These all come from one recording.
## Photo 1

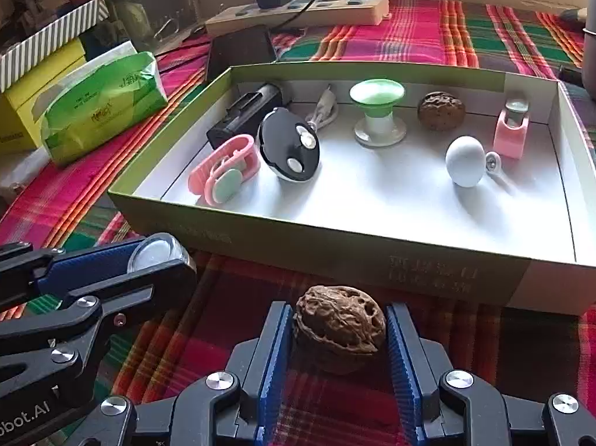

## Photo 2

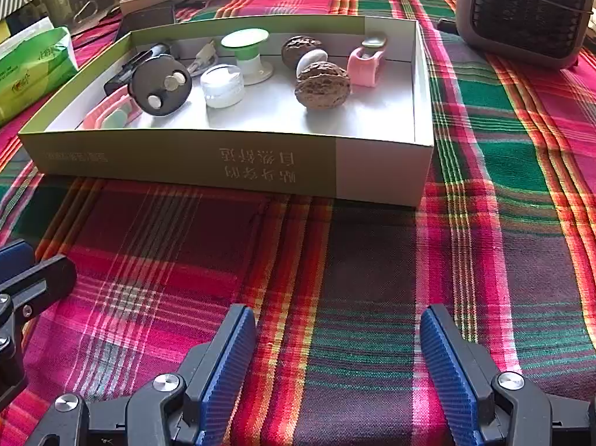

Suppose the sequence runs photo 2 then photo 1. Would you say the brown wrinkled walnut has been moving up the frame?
no
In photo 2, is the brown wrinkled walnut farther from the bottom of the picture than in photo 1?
yes
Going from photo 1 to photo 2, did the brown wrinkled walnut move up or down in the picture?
up
